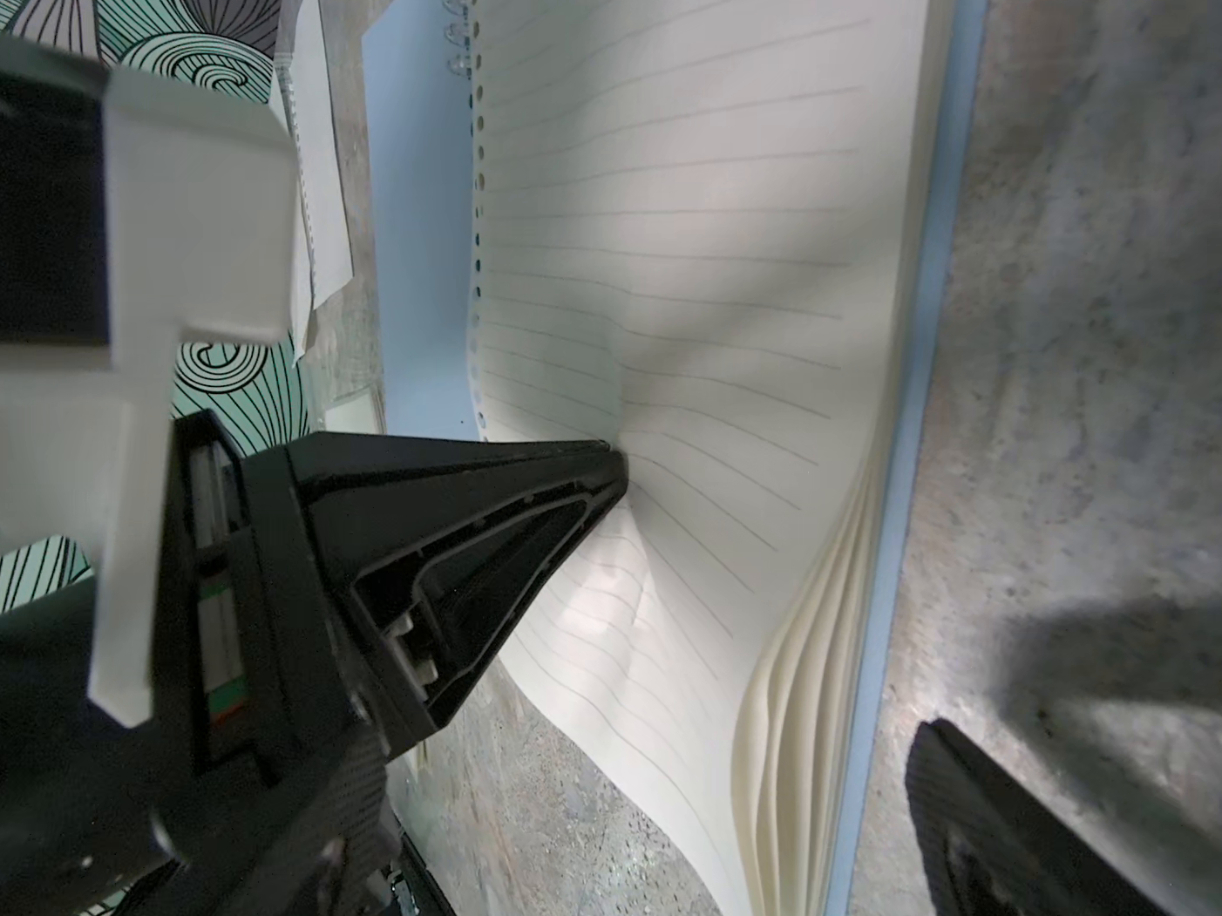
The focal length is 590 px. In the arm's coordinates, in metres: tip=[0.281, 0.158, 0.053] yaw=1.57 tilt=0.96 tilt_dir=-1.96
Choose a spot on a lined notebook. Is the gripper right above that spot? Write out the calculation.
Lined notebook: at (711, 53)
Spot straight below the gripper: (825, 654)
Offset right in the picture ≈ -0.032 m
Offset up in the picture ≈ 0.119 m
Picture right, in the arm's axes = (cos(yaw), sin(yaw)) = (cos(1.57), sin(1.57)) = (0.001, 1.000)
Picture up, in the arm's axes = (-sin(yaw), cos(yaw)) = (-1.000, 0.001)
Move = offset right × picture right + offset up × picture up = -0.032 × (0.001, 1.000) + 0.119 × (-1.000, 0.001) = (-0.119, -0.032) m
Goal = tip + move = (0.281, 0.158) + (-0.119, -0.032) = (0.162, 0.126) m
Distance to move = √((-0.119)² + (-0.032)²) = 0.123 m
Lined up (within 0.02 m)? 0.123 ≥ 0.02, so no
